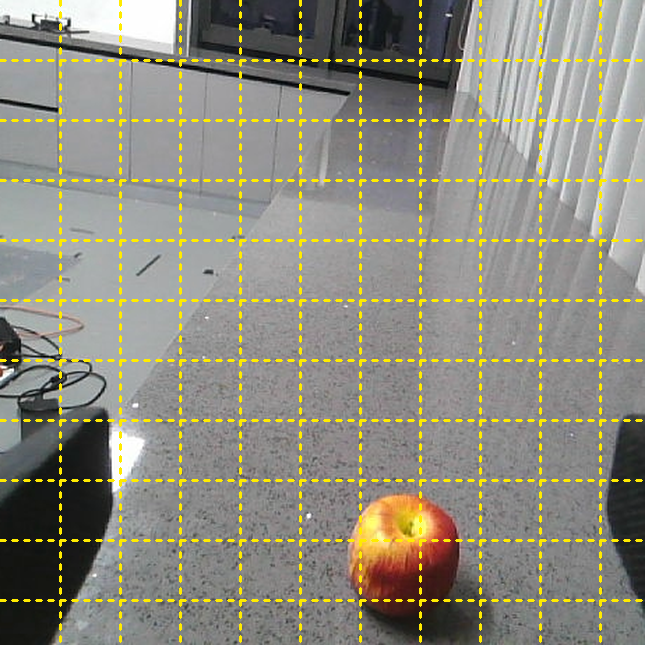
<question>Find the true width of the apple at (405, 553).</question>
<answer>about 6.9 centimeters</answer>
